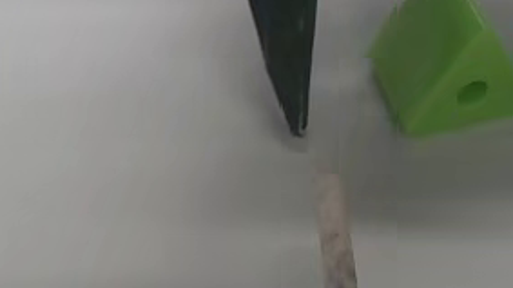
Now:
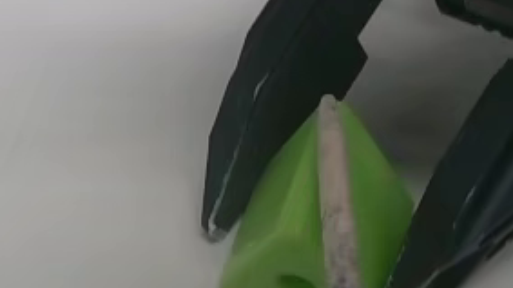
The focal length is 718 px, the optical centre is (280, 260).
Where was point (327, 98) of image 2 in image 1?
moved
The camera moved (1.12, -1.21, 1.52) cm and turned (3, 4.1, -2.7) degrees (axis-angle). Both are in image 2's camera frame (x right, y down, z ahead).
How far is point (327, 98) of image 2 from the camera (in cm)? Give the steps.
In image 1: it moved, so can't triangulate
Estimated depth ≈ 12.6 cm
